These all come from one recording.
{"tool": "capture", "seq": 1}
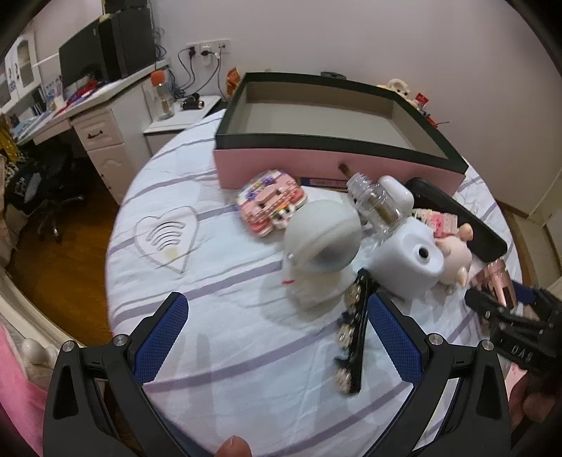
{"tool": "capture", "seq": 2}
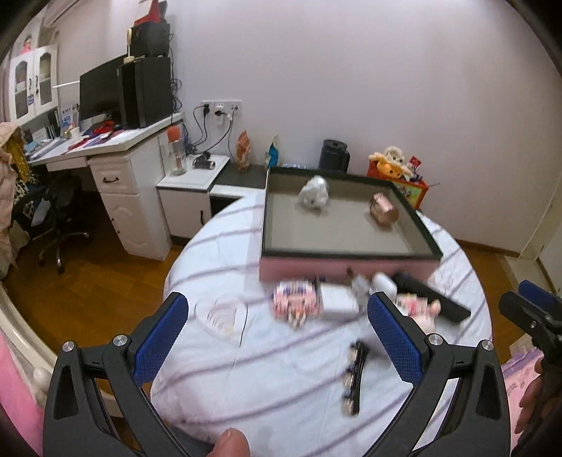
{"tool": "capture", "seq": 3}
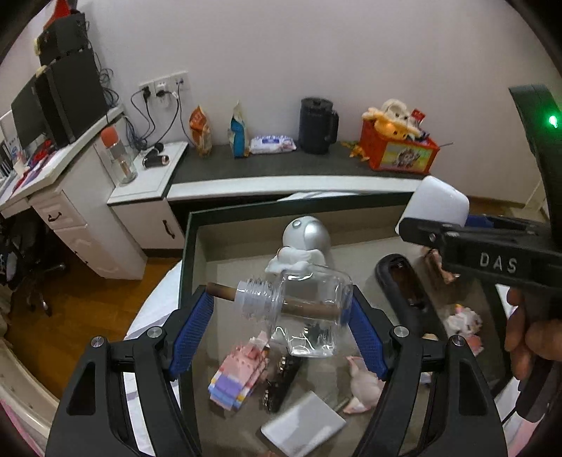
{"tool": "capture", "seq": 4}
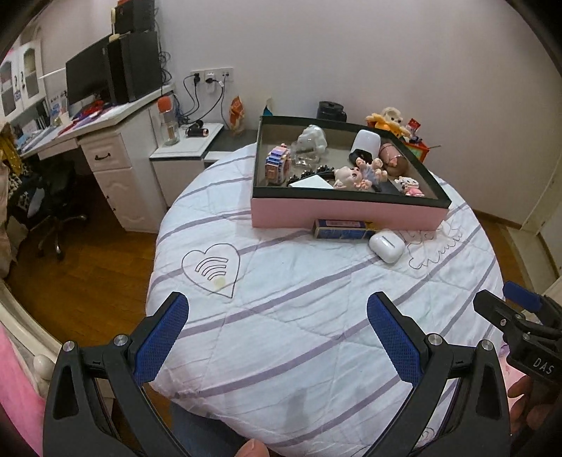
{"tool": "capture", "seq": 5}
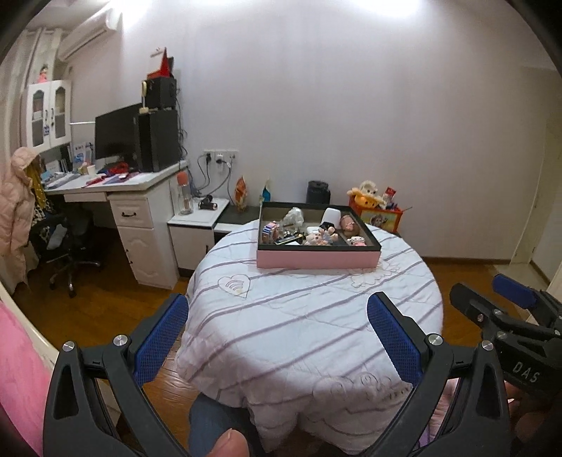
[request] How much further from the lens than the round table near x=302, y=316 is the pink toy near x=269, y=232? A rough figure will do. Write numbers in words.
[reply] Sixteen centimetres
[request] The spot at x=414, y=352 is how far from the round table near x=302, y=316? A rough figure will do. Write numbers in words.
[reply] Thirty-one centimetres
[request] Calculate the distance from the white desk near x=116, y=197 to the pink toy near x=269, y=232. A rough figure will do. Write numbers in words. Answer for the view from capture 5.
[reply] Ninety-nine centimetres
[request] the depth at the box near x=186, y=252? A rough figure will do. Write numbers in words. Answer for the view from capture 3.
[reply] Sixteen centimetres
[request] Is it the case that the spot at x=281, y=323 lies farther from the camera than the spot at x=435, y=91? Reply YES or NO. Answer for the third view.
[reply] NO
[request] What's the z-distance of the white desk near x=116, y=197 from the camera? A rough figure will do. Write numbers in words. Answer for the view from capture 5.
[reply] Ninety-five centimetres
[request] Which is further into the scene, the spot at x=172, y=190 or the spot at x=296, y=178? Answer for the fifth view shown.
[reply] The spot at x=296, y=178
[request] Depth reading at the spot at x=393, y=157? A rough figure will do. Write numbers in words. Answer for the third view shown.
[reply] Seventy-seven centimetres
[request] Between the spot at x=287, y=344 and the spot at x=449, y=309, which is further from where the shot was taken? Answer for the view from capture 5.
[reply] The spot at x=449, y=309
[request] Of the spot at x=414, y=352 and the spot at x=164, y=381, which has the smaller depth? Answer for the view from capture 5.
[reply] The spot at x=414, y=352
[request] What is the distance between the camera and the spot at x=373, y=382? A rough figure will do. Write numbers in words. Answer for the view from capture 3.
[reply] Eleven centimetres
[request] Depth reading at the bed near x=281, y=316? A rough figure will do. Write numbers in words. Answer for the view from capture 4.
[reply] Nineteen centimetres
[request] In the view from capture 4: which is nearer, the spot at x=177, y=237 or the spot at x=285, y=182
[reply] The spot at x=177, y=237
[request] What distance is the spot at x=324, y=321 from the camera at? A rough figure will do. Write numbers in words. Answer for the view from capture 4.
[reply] Nineteen centimetres
